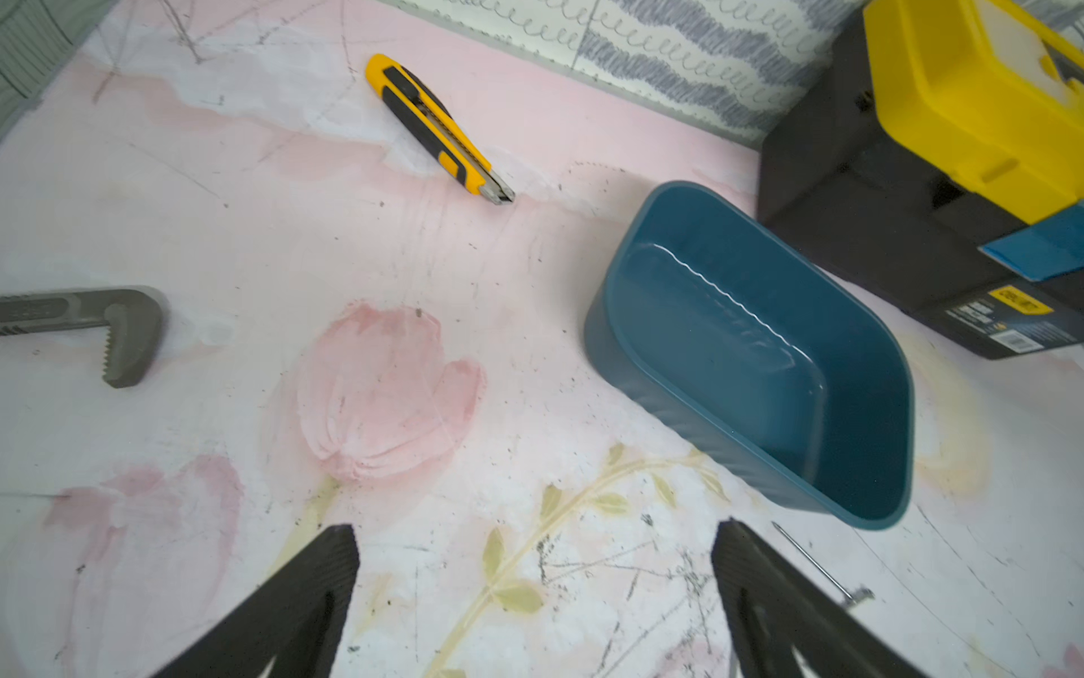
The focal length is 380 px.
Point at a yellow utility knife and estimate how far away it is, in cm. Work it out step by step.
Position in the image: (404, 92)
Edge pixels: (373, 57), (501, 203)
Span in pixels = √((501 − 373)² + (203 − 57)²) = 194 px
Actual span ≈ 15.0 cm
Depth = focal length × actual span / span in pixels = 380 × 15.0 / 194 = 29.4 cm
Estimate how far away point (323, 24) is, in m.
0.324
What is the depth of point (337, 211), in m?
0.271
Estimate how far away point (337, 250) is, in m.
0.262
